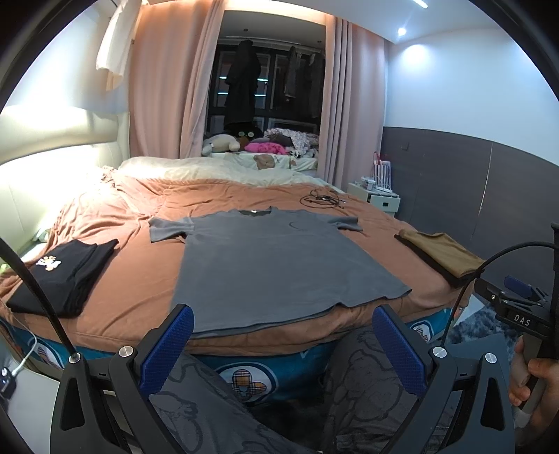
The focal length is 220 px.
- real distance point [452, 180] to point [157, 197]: 208cm
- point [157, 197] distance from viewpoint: 104cm
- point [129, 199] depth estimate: 88cm
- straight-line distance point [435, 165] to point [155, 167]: 218cm
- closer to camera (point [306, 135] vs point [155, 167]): point [155, 167]
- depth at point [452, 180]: 125cm
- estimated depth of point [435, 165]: 140cm
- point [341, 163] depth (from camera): 194cm
